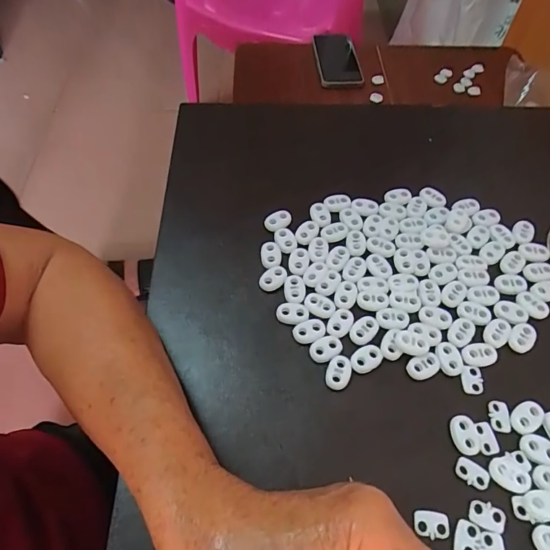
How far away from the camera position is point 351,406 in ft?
0.89

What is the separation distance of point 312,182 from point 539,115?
0.24m

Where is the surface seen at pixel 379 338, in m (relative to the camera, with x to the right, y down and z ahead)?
(0.071, 0.043, 0.289)

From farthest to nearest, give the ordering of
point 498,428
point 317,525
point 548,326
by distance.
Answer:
point 548,326 > point 498,428 > point 317,525

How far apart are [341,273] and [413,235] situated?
6.9cm

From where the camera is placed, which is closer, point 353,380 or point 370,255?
point 353,380

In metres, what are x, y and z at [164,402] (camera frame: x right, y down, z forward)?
(-0.053, 0.061, 0.203)

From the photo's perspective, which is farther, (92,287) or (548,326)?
(548,326)

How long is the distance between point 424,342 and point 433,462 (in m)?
0.07

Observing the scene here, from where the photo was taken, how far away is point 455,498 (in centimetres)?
24.2

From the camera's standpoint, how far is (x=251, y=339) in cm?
29.0

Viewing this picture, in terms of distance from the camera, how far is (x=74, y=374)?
230mm

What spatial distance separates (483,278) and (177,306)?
0.734ft

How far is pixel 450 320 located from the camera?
296 millimetres

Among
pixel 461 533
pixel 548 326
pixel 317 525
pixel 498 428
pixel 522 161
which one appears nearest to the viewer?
pixel 317 525

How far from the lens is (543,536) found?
229mm

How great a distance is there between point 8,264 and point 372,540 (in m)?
0.24

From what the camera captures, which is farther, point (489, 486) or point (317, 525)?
point (489, 486)

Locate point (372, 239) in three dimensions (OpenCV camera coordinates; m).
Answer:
(0.076, -0.027, 0.331)

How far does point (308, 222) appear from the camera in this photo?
0.33 m

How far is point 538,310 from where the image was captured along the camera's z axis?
0.991 ft

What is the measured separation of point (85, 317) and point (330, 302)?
16.0 cm

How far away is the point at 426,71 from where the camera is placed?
834mm
